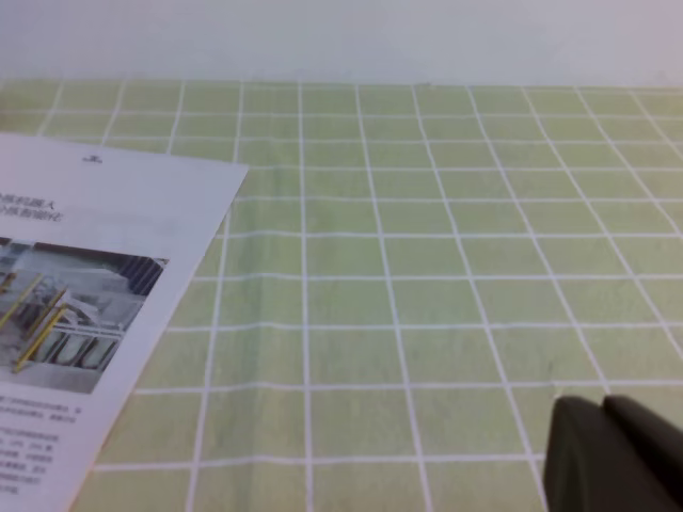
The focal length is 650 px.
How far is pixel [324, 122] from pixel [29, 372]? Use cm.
29.2
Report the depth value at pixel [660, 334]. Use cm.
34.9
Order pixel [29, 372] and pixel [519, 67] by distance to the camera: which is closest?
pixel [29, 372]
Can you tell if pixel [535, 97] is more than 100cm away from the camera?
no
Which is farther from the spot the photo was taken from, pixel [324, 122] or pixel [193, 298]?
pixel [324, 122]
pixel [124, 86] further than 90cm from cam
no
